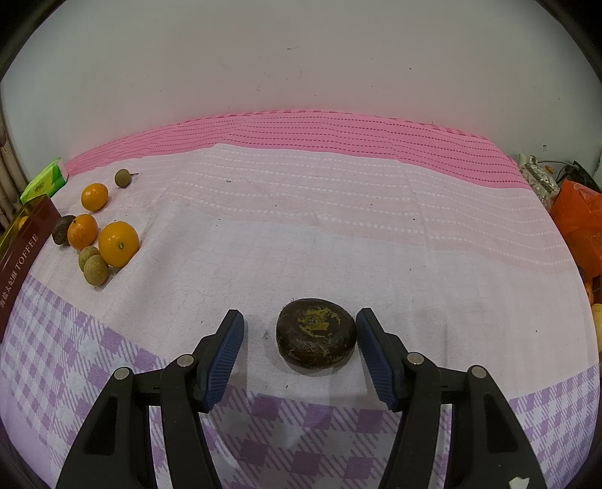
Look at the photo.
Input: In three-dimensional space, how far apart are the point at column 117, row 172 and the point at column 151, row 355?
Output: 25.1 centimeters.
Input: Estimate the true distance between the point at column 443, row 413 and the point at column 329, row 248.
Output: 12.7 centimeters.
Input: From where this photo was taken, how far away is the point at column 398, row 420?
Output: 8.6 centimeters.
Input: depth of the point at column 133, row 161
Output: 27.9 centimeters.
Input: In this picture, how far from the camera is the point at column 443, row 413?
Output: 8.3 centimeters.
